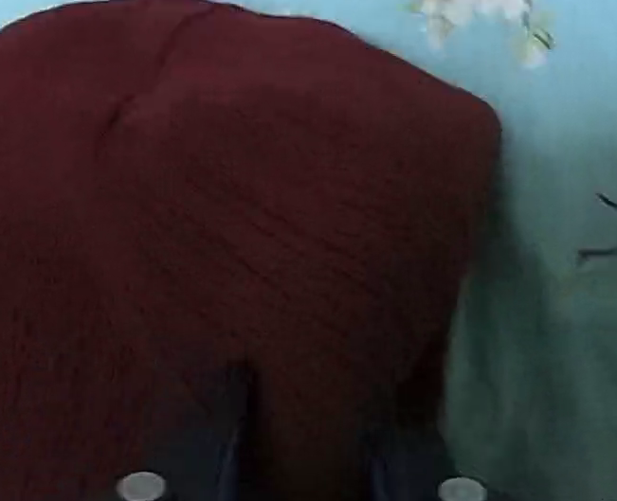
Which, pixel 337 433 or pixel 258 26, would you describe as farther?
pixel 258 26

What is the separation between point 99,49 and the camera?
0.18 metres

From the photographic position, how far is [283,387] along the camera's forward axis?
10.4 centimetres

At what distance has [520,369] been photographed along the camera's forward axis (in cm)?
13.2

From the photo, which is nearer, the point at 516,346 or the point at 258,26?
the point at 516,346

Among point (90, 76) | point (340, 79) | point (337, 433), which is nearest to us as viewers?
point (337, 433)

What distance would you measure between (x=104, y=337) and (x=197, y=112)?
0.06 meters

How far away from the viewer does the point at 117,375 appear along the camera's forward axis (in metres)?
0.11

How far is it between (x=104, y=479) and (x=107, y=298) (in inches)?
1.54

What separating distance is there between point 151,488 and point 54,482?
1.81 inches

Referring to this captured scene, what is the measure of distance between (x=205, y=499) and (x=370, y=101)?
9.7 cm

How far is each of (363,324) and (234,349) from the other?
0.082ft

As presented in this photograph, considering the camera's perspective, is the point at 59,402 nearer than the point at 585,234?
Yes

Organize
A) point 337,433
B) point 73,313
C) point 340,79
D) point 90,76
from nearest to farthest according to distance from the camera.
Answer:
point 337,433 < point 73,313 < point 340,79 < point 90,76

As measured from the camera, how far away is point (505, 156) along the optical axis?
16.3 cm

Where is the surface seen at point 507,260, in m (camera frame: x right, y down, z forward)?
(0.053, 0.003, 0.148)

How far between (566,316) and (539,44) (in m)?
0.10

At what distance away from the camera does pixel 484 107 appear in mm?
147

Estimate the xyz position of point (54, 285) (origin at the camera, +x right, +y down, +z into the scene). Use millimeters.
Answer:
(-59, 8, 126)

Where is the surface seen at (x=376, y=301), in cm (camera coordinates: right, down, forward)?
(1.3, 1.0, 11.1)

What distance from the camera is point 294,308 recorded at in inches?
4.35

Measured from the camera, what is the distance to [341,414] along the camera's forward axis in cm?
10.2

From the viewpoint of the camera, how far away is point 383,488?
0.268 feet
